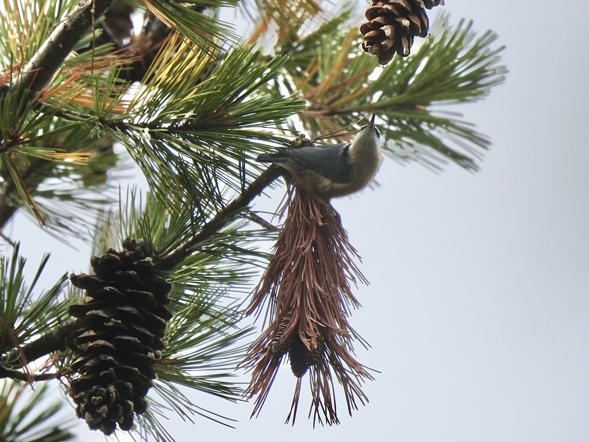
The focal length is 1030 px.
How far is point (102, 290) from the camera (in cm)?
81.5
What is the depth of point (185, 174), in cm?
81.8
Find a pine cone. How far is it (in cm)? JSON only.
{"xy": [118, 336], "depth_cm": 80.4}
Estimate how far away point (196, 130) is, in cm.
80.7
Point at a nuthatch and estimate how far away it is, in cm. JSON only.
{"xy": [333, 164], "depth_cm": 86.4}
